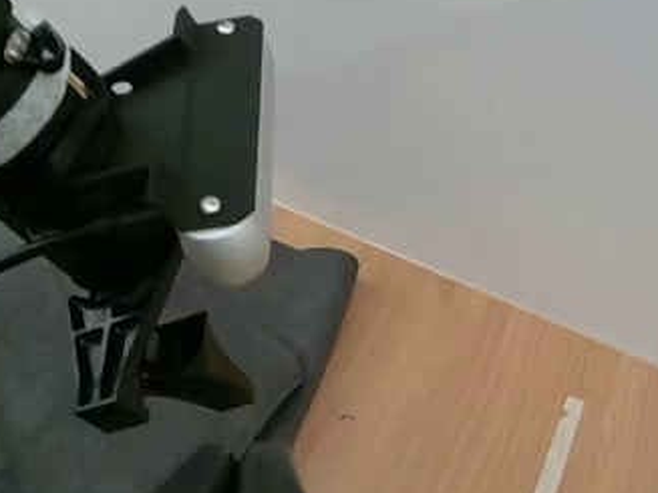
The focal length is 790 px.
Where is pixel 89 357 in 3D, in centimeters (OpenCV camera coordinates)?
(-9.0, 4.2, 29.5)

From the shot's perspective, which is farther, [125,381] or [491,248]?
[491,248]

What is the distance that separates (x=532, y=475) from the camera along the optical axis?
476 millimetres

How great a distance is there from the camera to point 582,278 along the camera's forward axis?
0.530 metres

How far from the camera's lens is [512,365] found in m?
0.535

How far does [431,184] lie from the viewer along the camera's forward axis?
539mm

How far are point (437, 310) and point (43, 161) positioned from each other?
13.80 inches

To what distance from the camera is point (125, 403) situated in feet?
0.916

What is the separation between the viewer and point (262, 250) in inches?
10.10

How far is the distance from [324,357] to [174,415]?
103 millimetres

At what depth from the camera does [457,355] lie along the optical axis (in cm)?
53.6

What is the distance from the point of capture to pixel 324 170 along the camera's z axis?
1.897 ft

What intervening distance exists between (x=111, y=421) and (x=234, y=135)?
11.4 centimetres

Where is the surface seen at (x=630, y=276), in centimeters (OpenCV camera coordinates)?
(19.7, 2.0, 51.0)

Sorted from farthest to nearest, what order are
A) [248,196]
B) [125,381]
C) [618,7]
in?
[618,7] → [125,381] → [248,196]

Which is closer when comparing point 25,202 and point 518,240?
point 25,202

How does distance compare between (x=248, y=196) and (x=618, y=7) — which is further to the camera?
(x=618, y=7)

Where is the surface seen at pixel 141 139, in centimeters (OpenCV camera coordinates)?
(-6.6, -3.8, 27.8)

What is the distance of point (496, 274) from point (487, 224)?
47 millimetres

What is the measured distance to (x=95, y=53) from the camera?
24.07 inches

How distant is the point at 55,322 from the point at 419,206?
0.260 m

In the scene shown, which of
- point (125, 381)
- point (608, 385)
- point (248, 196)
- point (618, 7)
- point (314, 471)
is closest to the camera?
point (248, 196)

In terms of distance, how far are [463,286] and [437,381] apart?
0.295 ft
